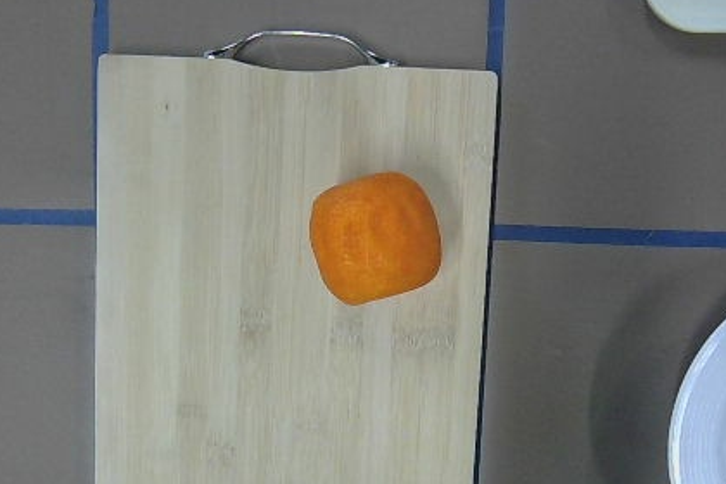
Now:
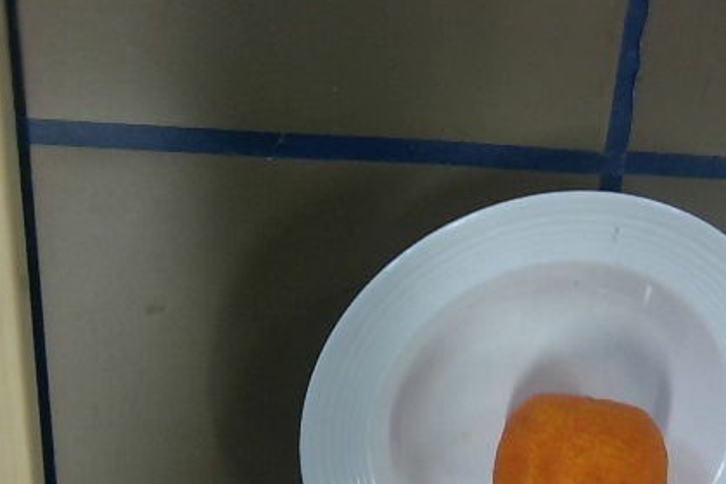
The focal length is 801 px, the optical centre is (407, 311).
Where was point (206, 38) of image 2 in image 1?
[608, 173]
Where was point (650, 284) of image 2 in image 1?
out of view
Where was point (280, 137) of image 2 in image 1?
[651, 233]
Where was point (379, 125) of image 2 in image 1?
[717, 224]
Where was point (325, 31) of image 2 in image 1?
[683, 166]
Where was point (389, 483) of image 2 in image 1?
out of view
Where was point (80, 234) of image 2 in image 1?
[518, 297]
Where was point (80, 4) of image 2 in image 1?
[534, 155]
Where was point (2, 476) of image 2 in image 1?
[453, 464]
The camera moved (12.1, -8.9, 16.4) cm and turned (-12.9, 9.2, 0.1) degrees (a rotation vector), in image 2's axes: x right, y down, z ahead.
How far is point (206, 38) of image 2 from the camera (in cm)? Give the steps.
In image 1: (608, 173)
Lens distortion: small
Without the rotation = (608, 173) rotated by (12.9, -9.2, -0.1) degrees = (483, -17)
Disparity in x = 483 - 206 = 277 px
Pixels from centre = 483 - 407 = 76 px
Depth = (focal length × move right - pixels from centre × move ahead) / disparity = (801 × 12.1 - 76 × 16.4) / 277 = (9692.1 - 1246.4) / 277 = 8445.7 / 277 = 30.5 cm
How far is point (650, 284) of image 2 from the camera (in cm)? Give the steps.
In image 1: out of view, so can't triangulate
Depth ≈ 33.0 cm
